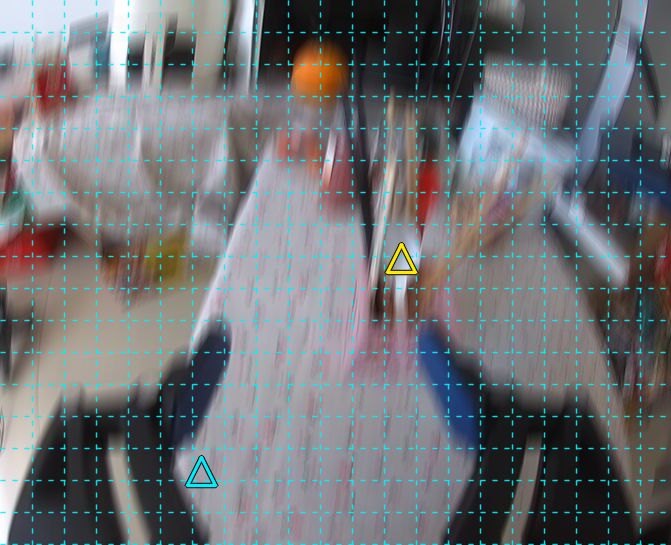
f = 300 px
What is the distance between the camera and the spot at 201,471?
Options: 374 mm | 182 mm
182 mm
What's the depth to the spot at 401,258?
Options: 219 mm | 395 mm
219 mm
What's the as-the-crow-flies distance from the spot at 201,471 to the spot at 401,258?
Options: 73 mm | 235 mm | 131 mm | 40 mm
235 mm
